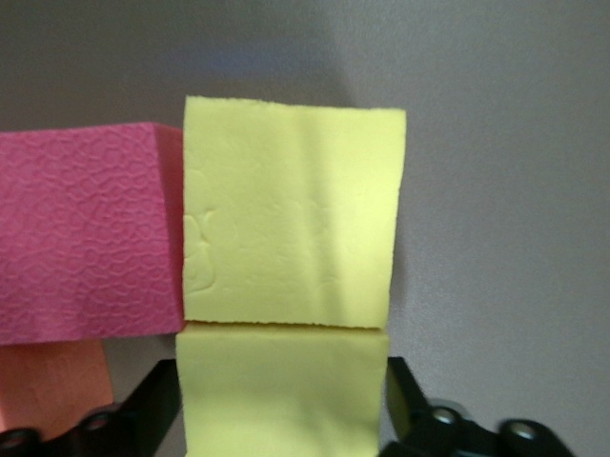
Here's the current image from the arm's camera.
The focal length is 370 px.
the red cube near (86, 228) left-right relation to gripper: left
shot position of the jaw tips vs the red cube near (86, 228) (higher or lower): lower
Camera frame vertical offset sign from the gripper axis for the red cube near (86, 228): up
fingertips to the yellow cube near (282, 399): 5.0 centimeters
